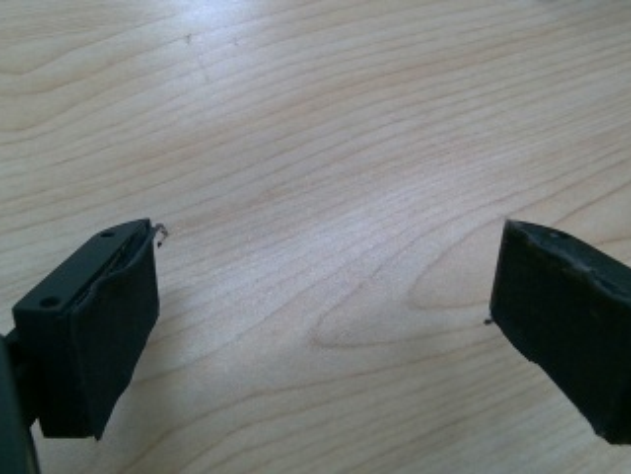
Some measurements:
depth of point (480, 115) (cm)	15.6
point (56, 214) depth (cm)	11.4
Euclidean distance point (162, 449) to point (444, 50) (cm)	16.6
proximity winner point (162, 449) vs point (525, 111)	point (162, 449)
